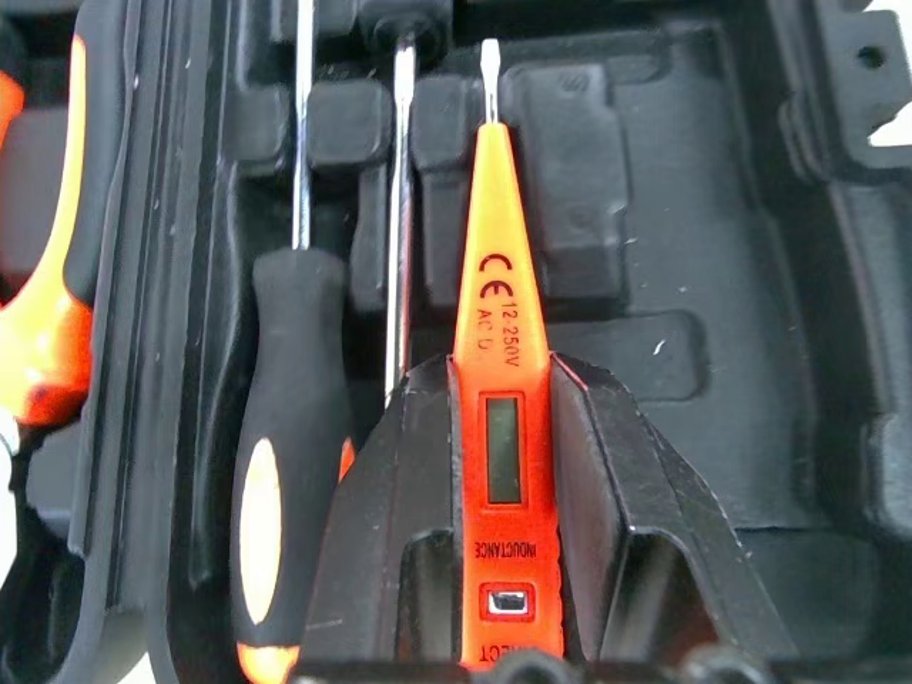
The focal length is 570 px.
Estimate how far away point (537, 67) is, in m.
0.109
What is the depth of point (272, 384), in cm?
9.7
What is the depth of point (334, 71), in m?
0.125
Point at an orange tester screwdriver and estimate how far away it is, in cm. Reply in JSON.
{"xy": [502, 359], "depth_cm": 9.1}
